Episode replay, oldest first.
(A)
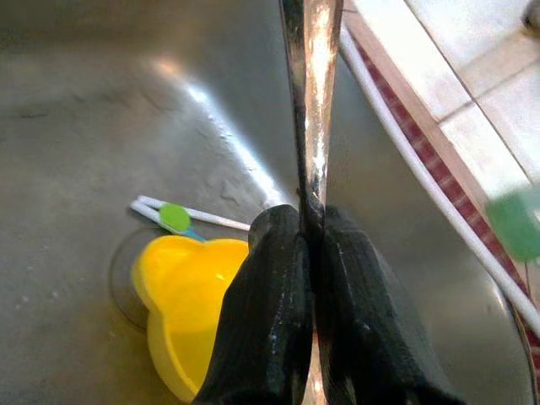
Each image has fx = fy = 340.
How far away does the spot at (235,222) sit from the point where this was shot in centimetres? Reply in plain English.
The camera is 30.7 cm from the spot at (235,222).
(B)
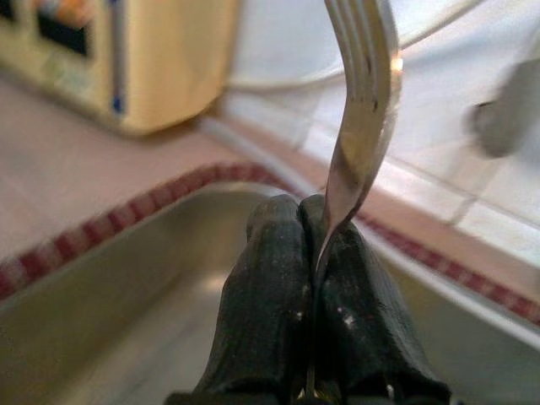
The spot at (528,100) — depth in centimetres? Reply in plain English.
Somewhere near 23.6 cm.
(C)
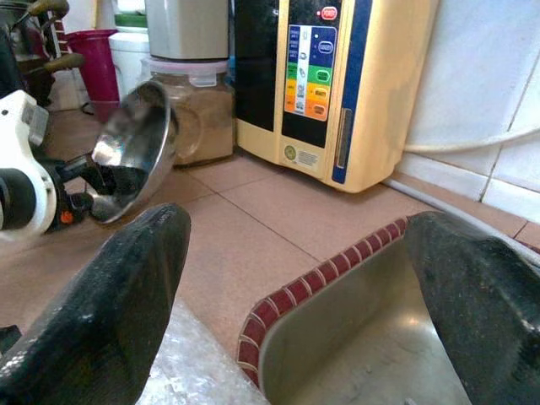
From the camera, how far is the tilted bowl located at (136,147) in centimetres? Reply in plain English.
Close to 37.8 cm.
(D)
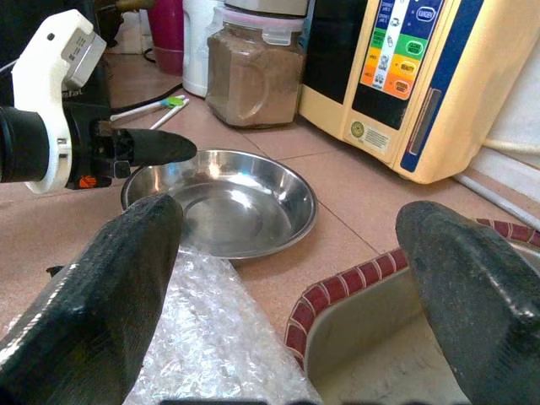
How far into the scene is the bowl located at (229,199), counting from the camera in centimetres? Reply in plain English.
Roughly 33.3 cm from the viewpoint.
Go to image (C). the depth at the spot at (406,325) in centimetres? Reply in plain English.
It's roughly 42.3 cm from the lens.
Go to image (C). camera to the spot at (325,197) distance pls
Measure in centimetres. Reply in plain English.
Roughly 43.6 cm from the viewpoint.
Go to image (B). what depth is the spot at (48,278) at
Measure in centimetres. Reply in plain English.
I'd say 20.7 cm.
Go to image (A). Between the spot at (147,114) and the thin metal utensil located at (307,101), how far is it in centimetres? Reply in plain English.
Around 25.8 cm.
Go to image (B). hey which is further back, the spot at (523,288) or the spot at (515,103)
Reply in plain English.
The spot at (523,288).
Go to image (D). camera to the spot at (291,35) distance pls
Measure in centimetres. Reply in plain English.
The spot at (291,35) sits about 42.3 cm away.
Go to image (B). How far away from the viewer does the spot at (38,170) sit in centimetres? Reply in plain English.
It's roughly 26.0 cm from the lens.
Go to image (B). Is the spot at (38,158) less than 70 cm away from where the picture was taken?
yes
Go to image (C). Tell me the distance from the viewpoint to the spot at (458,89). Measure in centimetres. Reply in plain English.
Somewhere near 43.1 cm.
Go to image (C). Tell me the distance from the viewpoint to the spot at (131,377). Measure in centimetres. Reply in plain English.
Roughly 6.5 cm.
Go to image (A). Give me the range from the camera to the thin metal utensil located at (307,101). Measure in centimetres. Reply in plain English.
About 7.8 cm.
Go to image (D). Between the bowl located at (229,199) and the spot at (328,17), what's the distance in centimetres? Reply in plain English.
Around 26.5 cm, point to point.
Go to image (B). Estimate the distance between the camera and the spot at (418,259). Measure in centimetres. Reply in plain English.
Maybe 29.8 cm.
